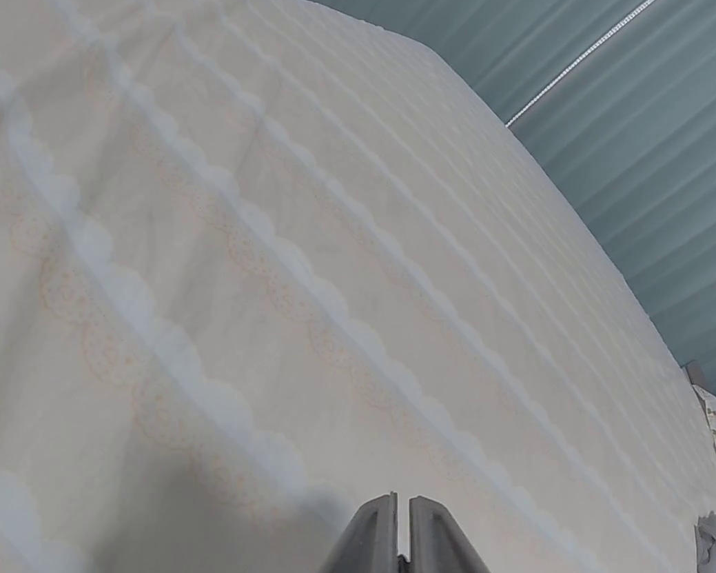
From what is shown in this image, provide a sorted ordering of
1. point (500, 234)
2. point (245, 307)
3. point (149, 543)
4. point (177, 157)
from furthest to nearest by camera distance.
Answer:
point (500, 234) → point (177, 157) → point (245, 307) → point (149, 543)

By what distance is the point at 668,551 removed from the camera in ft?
0.84

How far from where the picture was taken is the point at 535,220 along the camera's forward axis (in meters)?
0.55

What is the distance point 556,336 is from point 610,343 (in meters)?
0.21

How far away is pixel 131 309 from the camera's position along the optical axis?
0.13 m

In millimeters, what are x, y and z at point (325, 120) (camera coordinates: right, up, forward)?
(-30, 145, 301)

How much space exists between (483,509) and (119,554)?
0.17 metres

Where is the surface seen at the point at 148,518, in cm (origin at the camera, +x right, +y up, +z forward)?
(-7.0, -7.3, 9.3)

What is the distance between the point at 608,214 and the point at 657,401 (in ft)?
2.97

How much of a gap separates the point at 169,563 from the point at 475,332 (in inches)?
9.04

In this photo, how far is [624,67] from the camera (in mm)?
932

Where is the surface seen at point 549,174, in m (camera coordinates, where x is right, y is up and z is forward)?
(0.710, 0.437, 1.213)

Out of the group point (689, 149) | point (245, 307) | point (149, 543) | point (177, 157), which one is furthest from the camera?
point (689, 149)

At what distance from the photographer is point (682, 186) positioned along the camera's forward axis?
966 millimetres

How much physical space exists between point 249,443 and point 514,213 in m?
0.48

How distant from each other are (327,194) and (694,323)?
167.2 cm

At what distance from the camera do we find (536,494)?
0.20 metres

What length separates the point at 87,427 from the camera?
9.8cm

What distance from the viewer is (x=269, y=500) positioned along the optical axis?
11.8 cm

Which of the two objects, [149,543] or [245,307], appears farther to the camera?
[245,307]

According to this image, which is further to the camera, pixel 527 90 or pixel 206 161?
pixel 527 90

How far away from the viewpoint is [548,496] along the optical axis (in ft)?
0.66
